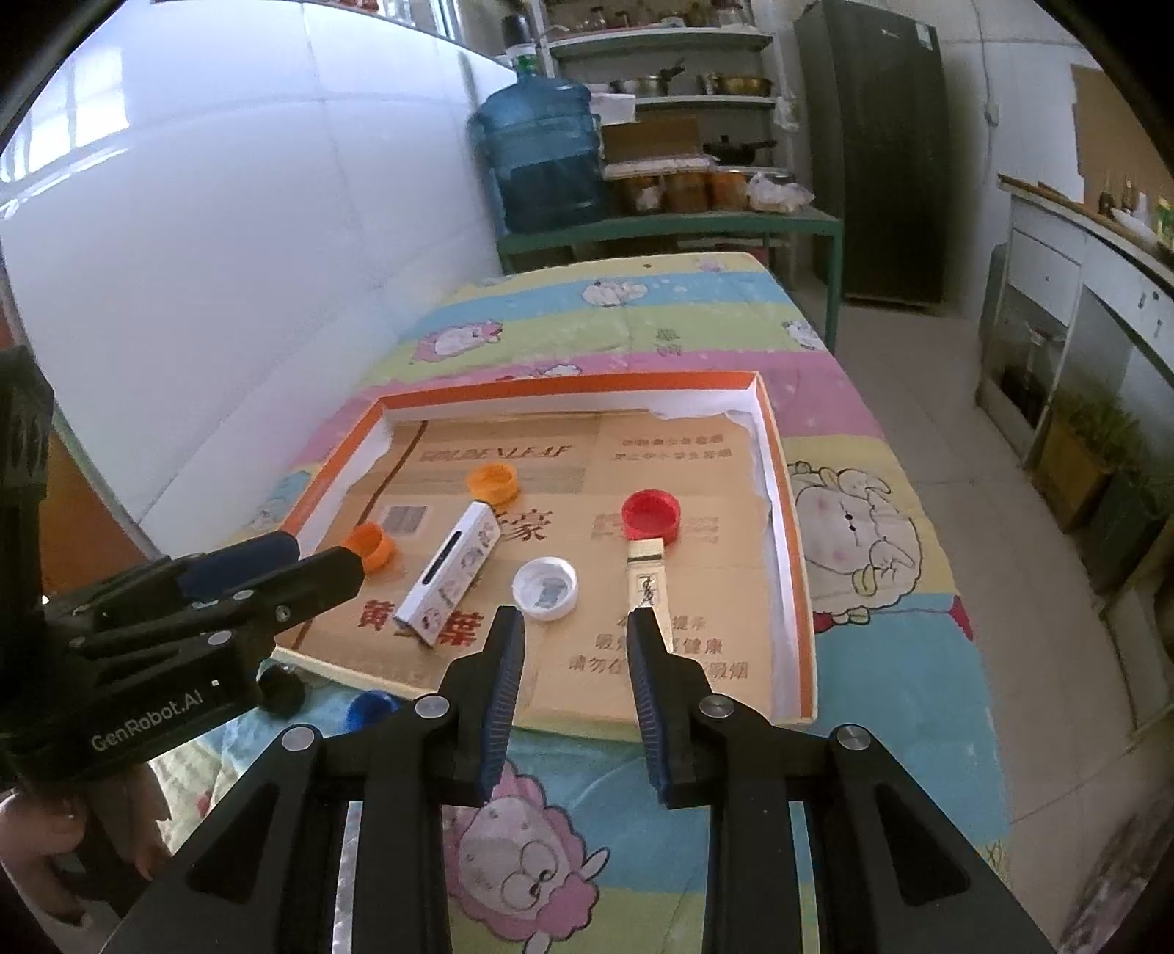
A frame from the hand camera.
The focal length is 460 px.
The real-world width of the white cap is close to 0.031 metres.
The white cap is at a depth of 0.218 metres.
The cartoon-print quilt at (572,859) and the white cap at (544,584) are 0.129 metres apart.
